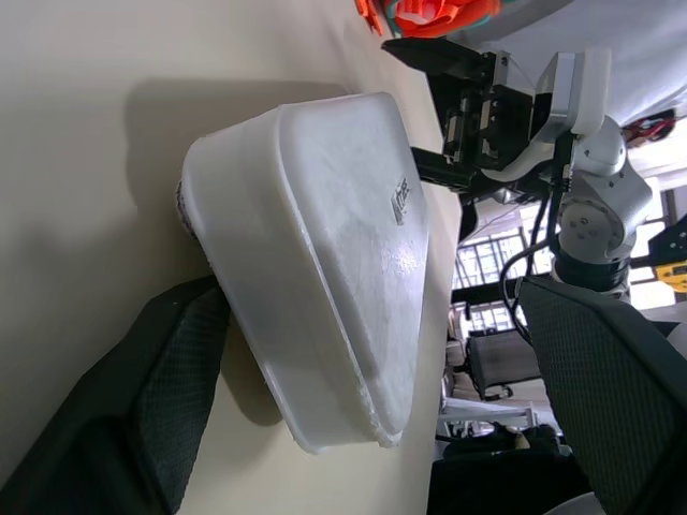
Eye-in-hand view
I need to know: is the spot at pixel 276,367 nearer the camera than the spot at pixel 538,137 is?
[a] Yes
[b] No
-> a
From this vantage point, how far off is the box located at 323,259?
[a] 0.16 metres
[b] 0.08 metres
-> b
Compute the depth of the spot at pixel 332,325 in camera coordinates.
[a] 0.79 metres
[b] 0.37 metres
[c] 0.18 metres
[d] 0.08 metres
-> d
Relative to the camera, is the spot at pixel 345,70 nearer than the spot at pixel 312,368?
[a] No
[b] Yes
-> a
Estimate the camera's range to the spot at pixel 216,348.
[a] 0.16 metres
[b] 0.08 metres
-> b
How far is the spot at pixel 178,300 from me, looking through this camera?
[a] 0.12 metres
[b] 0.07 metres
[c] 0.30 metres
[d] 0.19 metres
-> b
